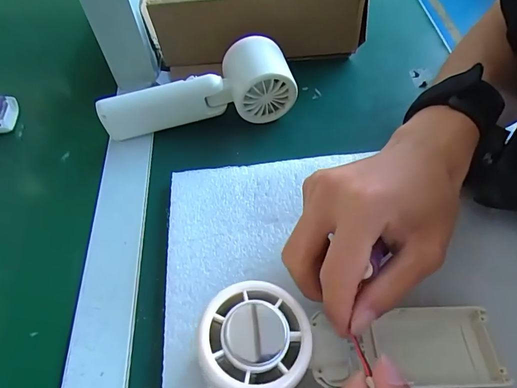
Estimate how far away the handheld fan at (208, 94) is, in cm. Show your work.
Edge pixels: (110, 138), (286, 61)
Actual size ~ 16.8 cm
Apparent size = sqrt((286 - 110)**2 + (138 - 61)**2) = 192 px
Focal length ~ 390 px
Distance from the camera = focal length * actual size / apparent size = 390 * 16.8 / 192 = 34.1 cm
